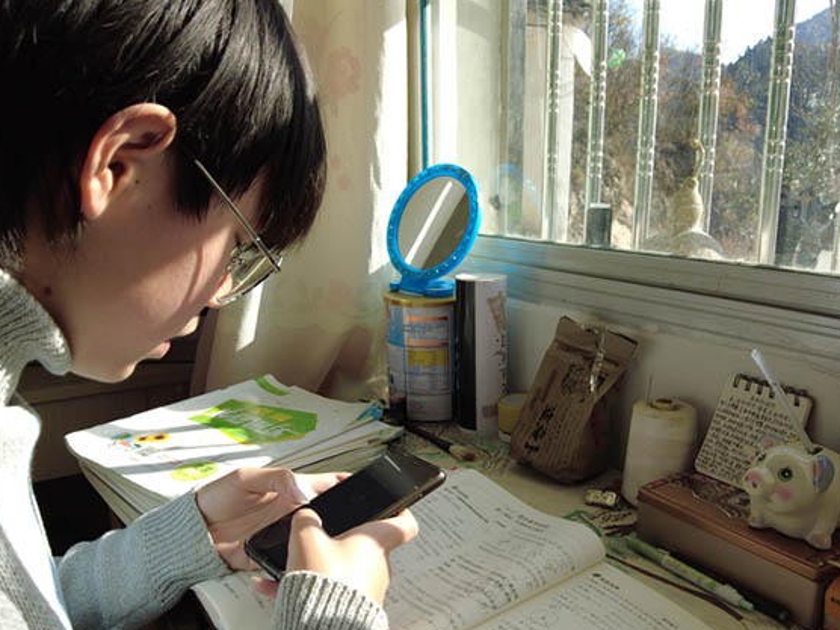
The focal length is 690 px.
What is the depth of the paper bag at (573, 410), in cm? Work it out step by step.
Edges: (600, 327), (550, 480)
Physical span parallel to the image plane ~ 19.0 cm
Span in the image = sqrt((600 - 550)**2 + (480 - 327)**2) = 161 px
Distance from the camera = focal length * physical span / span in the image = 690 * 19.0 / 161 = 81.4 cm
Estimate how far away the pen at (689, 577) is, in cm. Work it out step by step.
Edges: (622, 537), (753, 608)
Physical span parallel to the image plane ~ 13.0 cm
Span in the image = sqrt((753 - 622)**2 + (608 - 537)**2) = 149 px
Distance from the camera = focal length * physical span / span in the image = 690 * 13.0 / 149 = 60.2 cm
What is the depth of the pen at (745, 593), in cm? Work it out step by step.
Edges: (690, 567), (792, 613)
Physical span parallel to the image plane ~ 9.0 cm
Span in the image = sqrt((792 - 690)**2 + (613 - 567)**2) = 112 px
Distance from the camera = focal length * physical span / span in the image = 690 * 9.0 / 112 = 55.4 cm
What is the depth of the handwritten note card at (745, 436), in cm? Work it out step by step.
Edges: (764, 378), (723, 483)
Physical span parallel to the image plane ~ 11.5 cm
Span in the image = sqrt((764 - 723)**2 + (483 - 378)**2) = 113 px
Distance from the camera = focal length * physical span / span in the image = 690 * 11.5 / 113 = 70.2 cm
